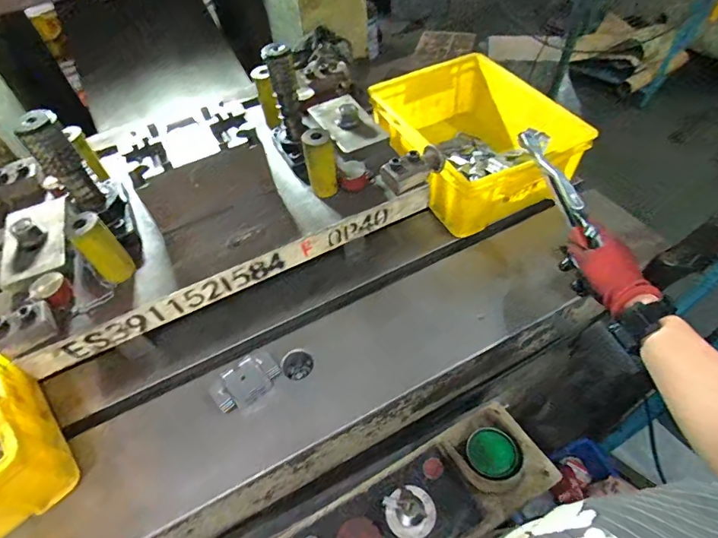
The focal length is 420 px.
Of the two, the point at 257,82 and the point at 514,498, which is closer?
the point at 514,498

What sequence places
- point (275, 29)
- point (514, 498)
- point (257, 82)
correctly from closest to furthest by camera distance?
point (514, 498) < point (257, 82) < point (275, 29)

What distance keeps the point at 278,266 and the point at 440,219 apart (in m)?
0.319

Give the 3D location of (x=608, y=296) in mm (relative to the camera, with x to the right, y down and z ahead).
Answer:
(300, 33, 512)

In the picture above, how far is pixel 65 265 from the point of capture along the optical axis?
56.0 cm

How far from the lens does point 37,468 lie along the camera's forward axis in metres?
0.476

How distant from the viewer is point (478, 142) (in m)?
0.870

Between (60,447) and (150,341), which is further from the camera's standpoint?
(150,341)

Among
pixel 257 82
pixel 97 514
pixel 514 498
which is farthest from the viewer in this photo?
pixel 257 82

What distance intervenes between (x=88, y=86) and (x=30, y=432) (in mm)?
1037

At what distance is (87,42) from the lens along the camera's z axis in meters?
1.102

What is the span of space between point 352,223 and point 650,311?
0.383 m

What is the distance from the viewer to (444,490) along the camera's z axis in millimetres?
612

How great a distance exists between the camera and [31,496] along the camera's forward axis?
0.486 meters

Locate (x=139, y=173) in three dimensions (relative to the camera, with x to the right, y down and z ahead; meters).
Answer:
(-0.290, -0.126, 0.559)

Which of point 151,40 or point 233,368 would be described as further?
point 151,40

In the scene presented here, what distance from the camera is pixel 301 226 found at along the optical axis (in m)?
0.606

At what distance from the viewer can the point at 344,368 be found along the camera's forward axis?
61.7cm

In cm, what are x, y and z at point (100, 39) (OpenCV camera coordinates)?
(-67.7, -60.1, 110.5)

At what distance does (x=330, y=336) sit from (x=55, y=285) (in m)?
0.364

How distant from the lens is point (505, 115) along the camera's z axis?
0.866 meters

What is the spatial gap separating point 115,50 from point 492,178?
3.493 ft

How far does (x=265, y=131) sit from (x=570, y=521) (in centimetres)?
70.2
